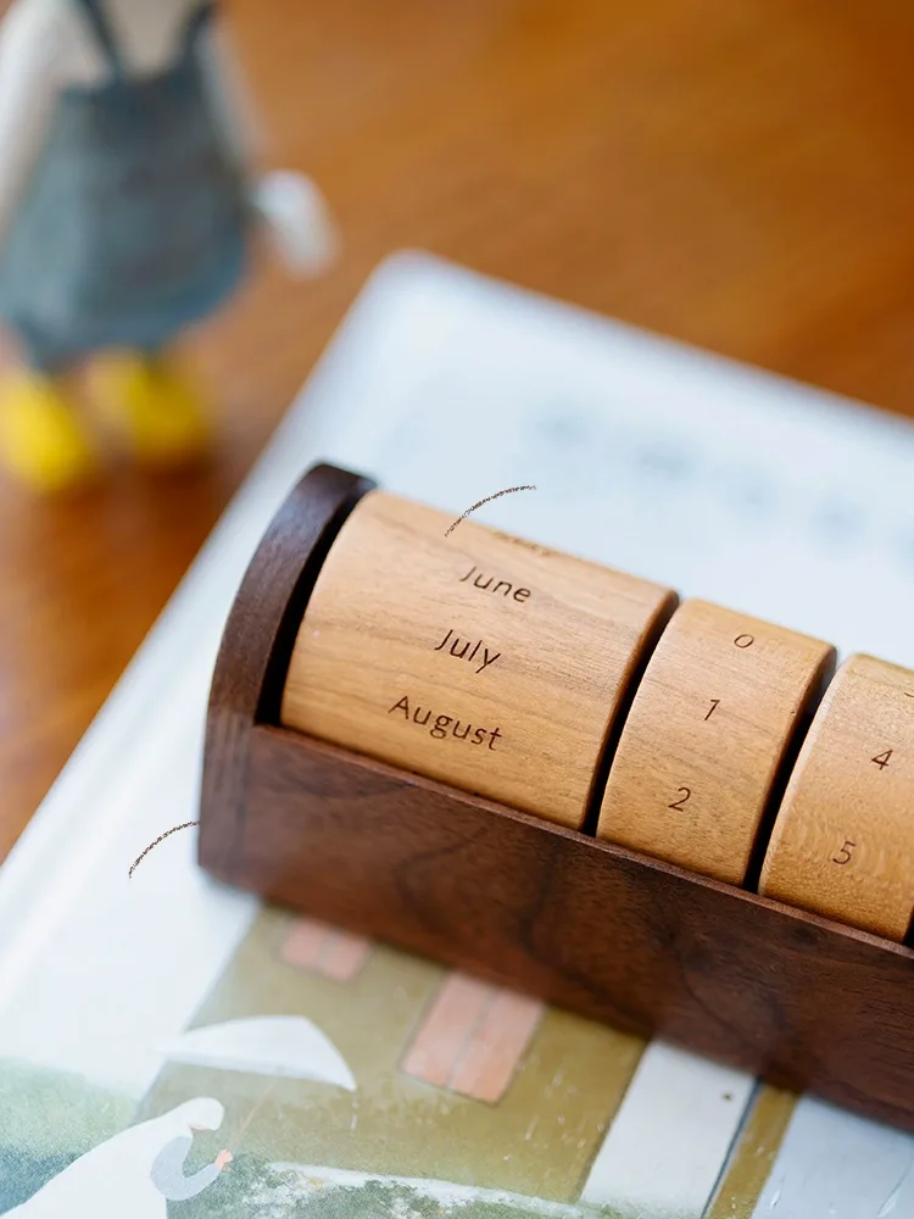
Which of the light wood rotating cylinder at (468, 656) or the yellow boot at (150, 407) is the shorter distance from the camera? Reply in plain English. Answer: It looks like the light wood rotating cylinder is nearer.
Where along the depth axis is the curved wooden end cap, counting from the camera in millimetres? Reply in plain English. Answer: About 253 mm from the camera.
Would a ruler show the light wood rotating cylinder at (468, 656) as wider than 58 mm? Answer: no
